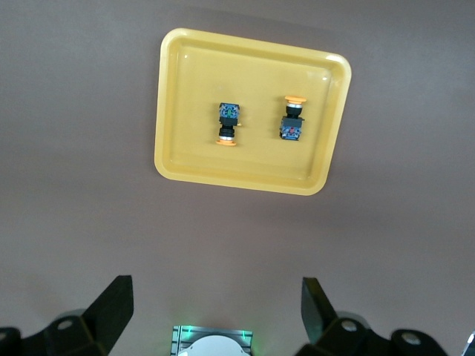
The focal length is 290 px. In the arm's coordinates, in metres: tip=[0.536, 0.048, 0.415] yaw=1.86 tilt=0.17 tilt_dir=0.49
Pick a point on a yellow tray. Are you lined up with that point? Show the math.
Yellow tray: pixel (208, 70)
Going straight down, the gripper lands at: (223, 149)
Gap right in the picture ≈ -0.023 m
Gap up in the picture ≈ 0.149 m
Picture right, in the arm's axes = (cos(yaw), sin(yaw)) = (cos(1.86), sin(1.86)) = (-0.285, 0.958)
Picture up, in the arm's axes = (-sin(yaw), cos(yaw)) = (-0.958, -0.285)
Move = gap right * picture right + gap up * picture up = -0.023 * (-0.285, 0.958) + 0.149 * (-0.958, -0.285) = (-0.136, -0.064) m
New position = tip + move = (0.536, 0.048) + (-0.136, -0.064) = (0.400, -0.016) m
Length of the move = sqrt((-0.136)^2 + (-0.064)^2) = 0.150 m
Lined up (within 0.02 m)? 0.150 >= 0.02, so no
